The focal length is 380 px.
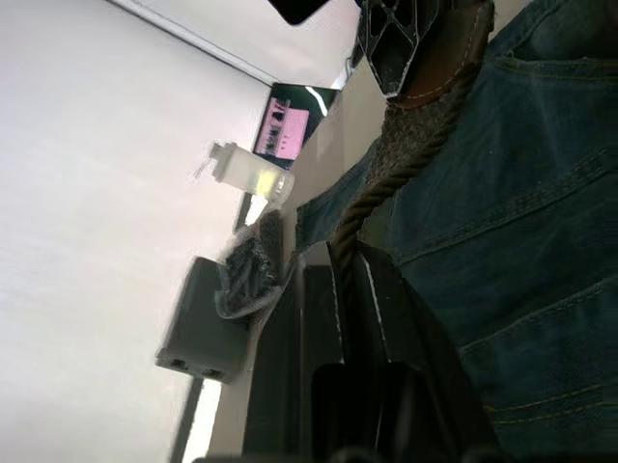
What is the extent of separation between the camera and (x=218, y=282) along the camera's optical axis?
62.6 cm

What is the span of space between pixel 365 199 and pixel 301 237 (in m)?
0.45

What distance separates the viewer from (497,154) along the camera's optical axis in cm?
25.5

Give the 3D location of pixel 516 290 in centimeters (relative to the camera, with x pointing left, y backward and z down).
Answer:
(-11.0, -19.6, 3.4)

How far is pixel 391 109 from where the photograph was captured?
0.377ft

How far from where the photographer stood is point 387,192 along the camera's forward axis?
3.45 inches

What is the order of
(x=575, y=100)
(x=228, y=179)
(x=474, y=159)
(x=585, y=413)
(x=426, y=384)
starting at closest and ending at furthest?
(x=426, y=384) → (x=585, y=413) → (x=575, y=100) → (x=474, y=159) → (x=228, y=179)

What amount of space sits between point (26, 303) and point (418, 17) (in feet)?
2.74

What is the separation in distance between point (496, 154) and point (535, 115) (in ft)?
0.11

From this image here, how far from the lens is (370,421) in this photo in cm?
6.2

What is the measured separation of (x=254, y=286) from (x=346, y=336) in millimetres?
494

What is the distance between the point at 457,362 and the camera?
6.3cm

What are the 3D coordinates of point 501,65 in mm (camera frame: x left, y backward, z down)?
(-147, -280, -120)

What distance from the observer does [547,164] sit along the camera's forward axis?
0.21 metres

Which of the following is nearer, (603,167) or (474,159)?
(603,167)

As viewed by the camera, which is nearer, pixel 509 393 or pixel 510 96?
pixel 509 393

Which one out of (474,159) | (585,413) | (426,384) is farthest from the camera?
(474,159)

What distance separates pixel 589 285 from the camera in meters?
0.16

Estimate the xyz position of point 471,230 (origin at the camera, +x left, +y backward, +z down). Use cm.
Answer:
(-11.1, -25.0, 0.2)

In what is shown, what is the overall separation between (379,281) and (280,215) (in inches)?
24.19

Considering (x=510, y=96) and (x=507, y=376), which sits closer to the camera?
(x=507, y=376)

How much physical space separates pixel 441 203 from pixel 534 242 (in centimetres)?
9.9

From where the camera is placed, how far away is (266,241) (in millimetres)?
592
